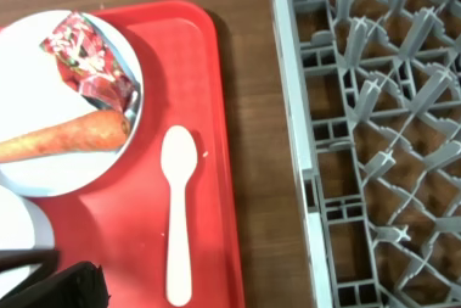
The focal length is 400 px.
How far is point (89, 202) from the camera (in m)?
0.372
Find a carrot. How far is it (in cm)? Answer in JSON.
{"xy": [94, 132], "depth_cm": 34.6}
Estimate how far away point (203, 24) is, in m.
0.397
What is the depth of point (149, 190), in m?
0.370
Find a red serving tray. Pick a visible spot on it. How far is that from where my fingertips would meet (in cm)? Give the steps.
Where the fingertips would meet: pixel (286, 282), depth ≈ 9.5 cm
Red serving tray: pixel (108, 217), depth ≈ 36.7 cm
Forward = object depth - fingertip depth = 36.7 - 9.5 = 27.2 cm
Right of the fingertips ≈ -16.6 cm
Down from the fingertips ≈ 4.0 cm
Straight-line distance = √(forward² + right² + down²) = √(27.2² + (-16.6)² + 4.0²) = 32.1 cm
